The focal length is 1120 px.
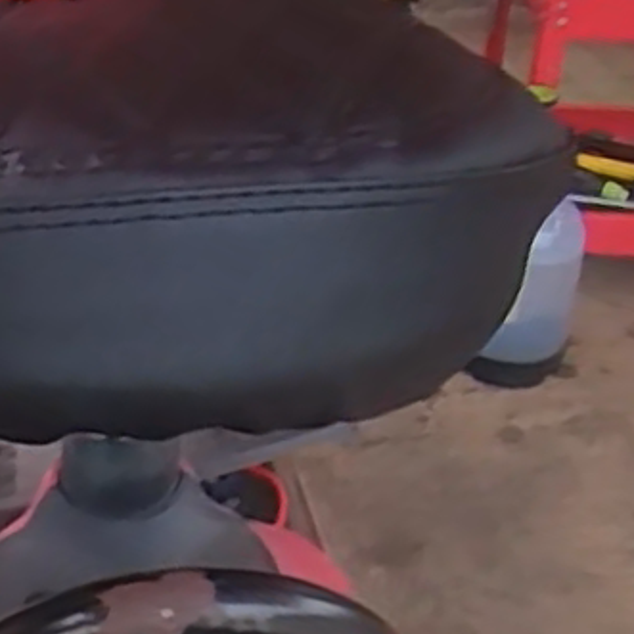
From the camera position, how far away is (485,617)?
1100mm

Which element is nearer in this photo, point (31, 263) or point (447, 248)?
point (31, 263)

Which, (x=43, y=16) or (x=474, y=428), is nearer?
(x=43, y=16)

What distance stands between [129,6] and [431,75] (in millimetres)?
76

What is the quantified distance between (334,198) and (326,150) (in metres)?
0.011

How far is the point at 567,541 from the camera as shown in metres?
1.186

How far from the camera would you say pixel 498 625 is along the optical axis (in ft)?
3.584

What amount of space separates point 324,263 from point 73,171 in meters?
0.052

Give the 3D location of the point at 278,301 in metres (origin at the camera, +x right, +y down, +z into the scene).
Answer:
(-0.008, -0.003, 0.220)

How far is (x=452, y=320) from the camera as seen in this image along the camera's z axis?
25.0cm

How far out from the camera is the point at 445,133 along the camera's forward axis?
0.238m

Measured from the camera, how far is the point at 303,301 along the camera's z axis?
0.223 metres

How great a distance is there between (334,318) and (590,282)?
144.8 centimetres

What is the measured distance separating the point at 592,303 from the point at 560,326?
6.43 inches

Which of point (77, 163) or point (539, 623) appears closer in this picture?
point (77, 163)

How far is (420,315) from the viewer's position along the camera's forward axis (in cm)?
23.5

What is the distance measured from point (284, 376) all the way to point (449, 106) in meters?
0.070

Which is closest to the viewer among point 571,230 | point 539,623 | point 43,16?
point 43,16

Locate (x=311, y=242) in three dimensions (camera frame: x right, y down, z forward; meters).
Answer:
(-0.001, -0.015, 0.220)

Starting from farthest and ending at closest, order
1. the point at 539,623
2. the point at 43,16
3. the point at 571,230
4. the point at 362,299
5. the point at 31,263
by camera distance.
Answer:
the point at 571,230, the point at 539,623, the point at 43,16, the point at 362,299, the point at 31,263

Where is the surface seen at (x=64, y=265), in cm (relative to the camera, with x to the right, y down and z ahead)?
(-4.8, -1.0, 20.7)

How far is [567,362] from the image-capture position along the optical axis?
1.432m

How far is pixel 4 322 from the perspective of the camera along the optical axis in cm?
20.9
